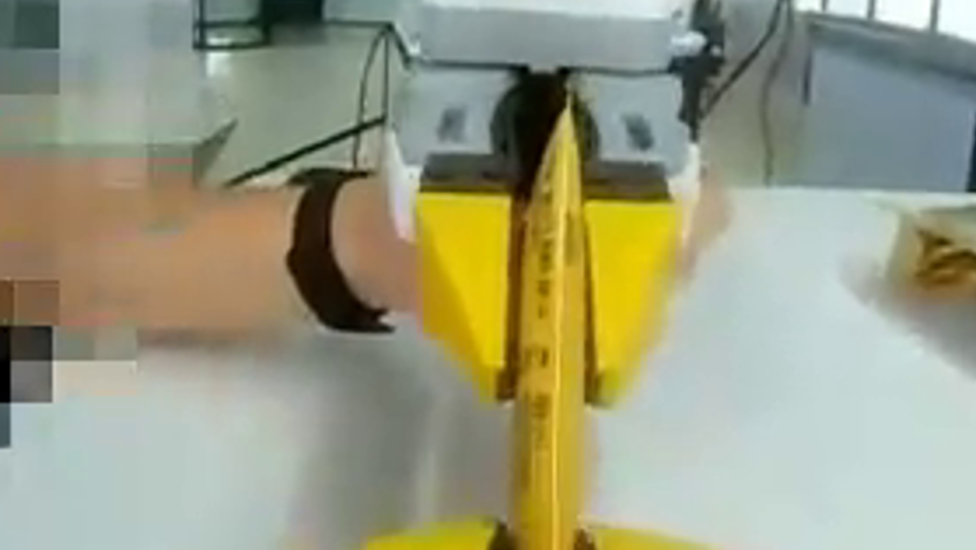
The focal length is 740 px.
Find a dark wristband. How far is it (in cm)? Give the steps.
Position in the image: (313, 267)
Endpoints: (309, 172), (347, 332)
Apparent size = √((347 - 309)² + (332 - 172)²) = 164 px
Actual size ≈ 7.4 cm
Depth = focal length · actual size / apparent size = 740 · 7.4 / 164 = 33.4 cm
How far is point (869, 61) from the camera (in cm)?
256.1
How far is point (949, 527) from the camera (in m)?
0.232
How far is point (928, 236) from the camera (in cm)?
43.0
